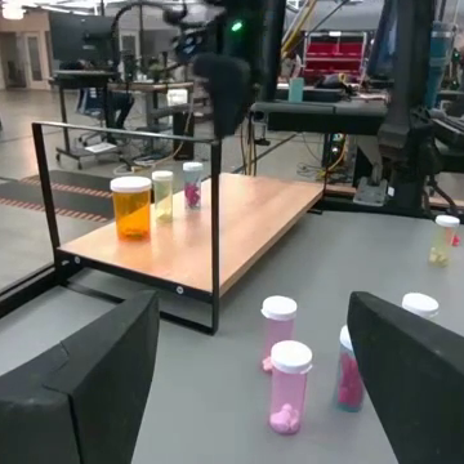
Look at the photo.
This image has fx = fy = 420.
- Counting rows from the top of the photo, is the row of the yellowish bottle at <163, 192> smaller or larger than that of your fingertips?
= smaller
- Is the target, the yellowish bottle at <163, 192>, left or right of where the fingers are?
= left
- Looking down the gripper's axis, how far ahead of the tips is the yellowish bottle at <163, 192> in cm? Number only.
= 41.9
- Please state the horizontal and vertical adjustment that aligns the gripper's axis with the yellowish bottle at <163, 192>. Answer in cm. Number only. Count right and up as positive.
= [-8.1, -7.3]
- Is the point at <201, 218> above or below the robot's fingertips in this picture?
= above
